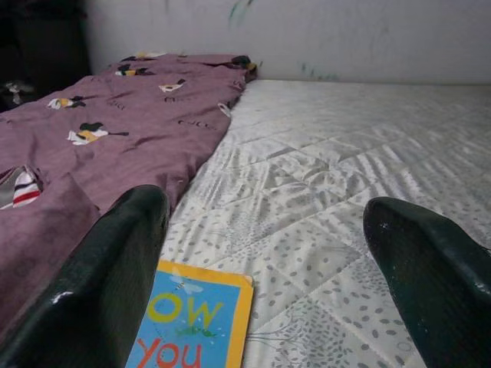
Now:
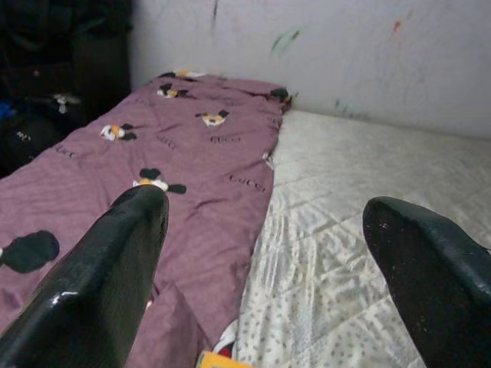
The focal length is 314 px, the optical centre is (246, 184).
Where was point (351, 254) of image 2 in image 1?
[309, 170]
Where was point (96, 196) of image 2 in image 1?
[24, 145]
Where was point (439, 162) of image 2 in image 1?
[412, 102]
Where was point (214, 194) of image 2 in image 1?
[157, 133]
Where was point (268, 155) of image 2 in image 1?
[223, 105]
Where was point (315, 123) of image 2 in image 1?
[281, 86]
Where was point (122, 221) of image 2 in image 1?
on the gripper
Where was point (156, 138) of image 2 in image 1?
[107, 103]
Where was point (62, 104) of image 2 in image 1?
[15, 93]
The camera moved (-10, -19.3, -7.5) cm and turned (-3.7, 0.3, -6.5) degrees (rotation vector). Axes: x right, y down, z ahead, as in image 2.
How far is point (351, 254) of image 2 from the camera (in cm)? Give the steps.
Same point in image 1: (309, 170)
Lens distortion: small
Without the rotation = (309, 170) rotated by (3.7, -0.3, 6.5) degrees = (310, 157)
Parallax in y = 157 − 254 = -97 px
Pixels from centre = 157 − 184 = -27 px
Depth = (focal length × move down − pixels from centre × move ahead) / parallax = (314 × (-19.3) − (-27) × (-7.5)) / (-97) = (-6060.2 − 202.5) / (-97) = -6262.7 / (-97) = 64.6 cm
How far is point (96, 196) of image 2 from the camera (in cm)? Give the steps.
Same point in image 1: (24, 145)
Lens distortion: small
Without the rotation = (24, 145) rotated by (3.7, -0.3, 6.5) degrees = (26, 99)
Parallax in y = 99 − 196 = -97 px
Pixels from centre = 99 − 184 = -85 px
Depth = (focal length × move down − pixels from centre × move ahead) / parallax = (314 × (-19.3) − (-85) × (-7.5)) / (-97) = (-6060.2 − 637.5) / (-97) = -6697.7 / (-97) = 69.0 cm
